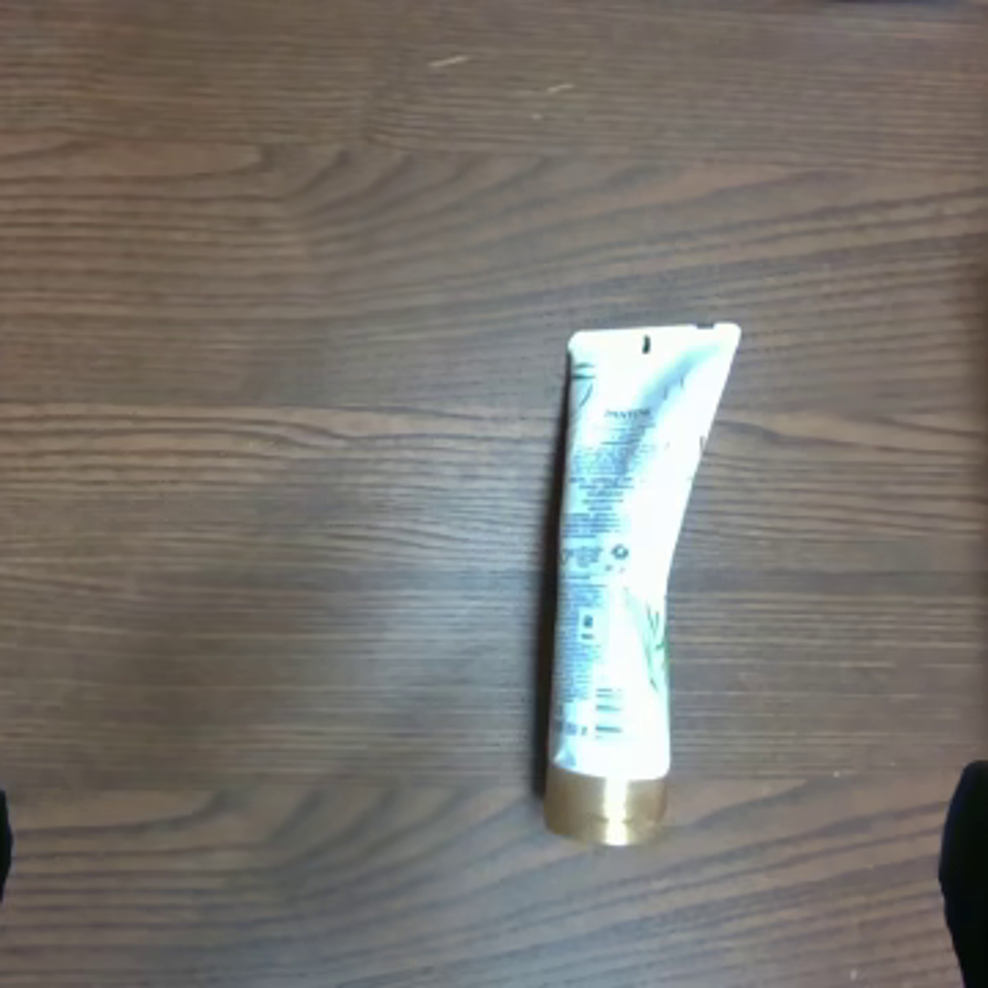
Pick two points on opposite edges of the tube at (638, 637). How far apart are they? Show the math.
Real size ≈ 20.9 cm
Edge pixels: (627, 842), (655, 327)
Size in the image = sqrt((655 - 627)^2 + (842 - 327)^2) = 516 px
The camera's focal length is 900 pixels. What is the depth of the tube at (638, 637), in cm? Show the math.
Depth = focal length * real size / size in the image = 900 * 20.9 / 516 = 36.5 cm
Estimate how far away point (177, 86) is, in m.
0.410
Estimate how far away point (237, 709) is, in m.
0.376
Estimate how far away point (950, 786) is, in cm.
39.4
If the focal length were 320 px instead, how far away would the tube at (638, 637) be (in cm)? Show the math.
Depth = focal length * real size / size in the image = 320 * 20.9 / 516 = 13.0 cm
